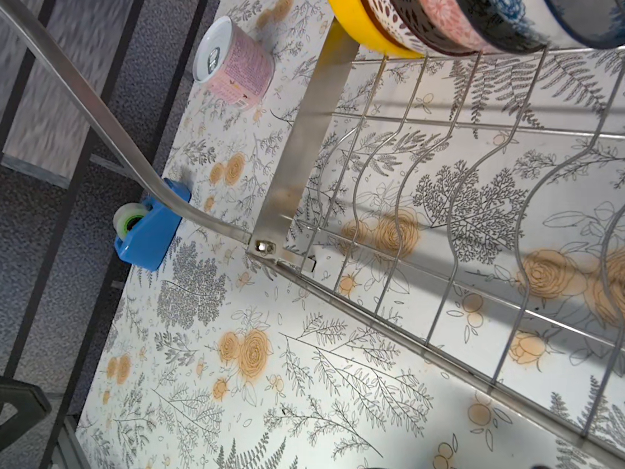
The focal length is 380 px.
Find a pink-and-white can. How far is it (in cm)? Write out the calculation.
Location: (234, 64)
Opposite edges: (200, 42), (268, 87)
Apparent size = √((268 - 200)² + (87 - 42)²) = 82 px
Actual size ≈ 9.5 cm
Distance from the camera = focal length × actual size / apparent size = 380 × 9.5 / 82 = 44.0 cm
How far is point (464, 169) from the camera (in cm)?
25.9
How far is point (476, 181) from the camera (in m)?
0.251
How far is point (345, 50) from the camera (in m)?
0.290
